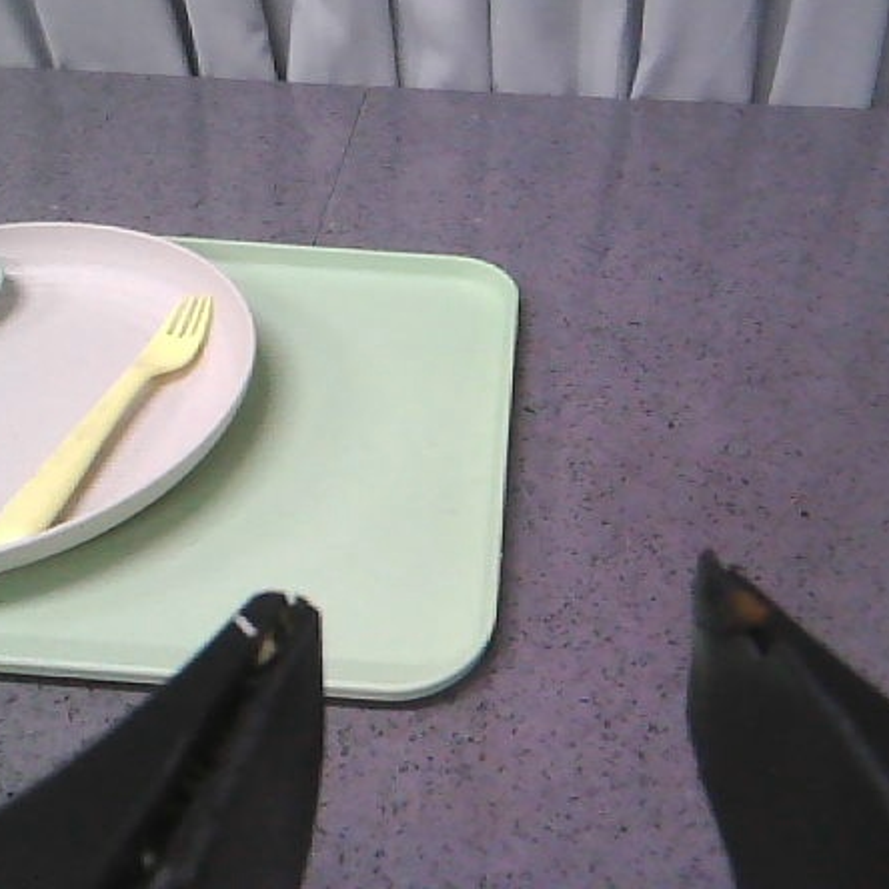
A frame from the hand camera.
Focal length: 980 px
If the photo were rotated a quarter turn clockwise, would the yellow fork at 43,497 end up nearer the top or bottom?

top

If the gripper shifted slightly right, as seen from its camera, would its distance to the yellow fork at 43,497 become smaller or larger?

larger

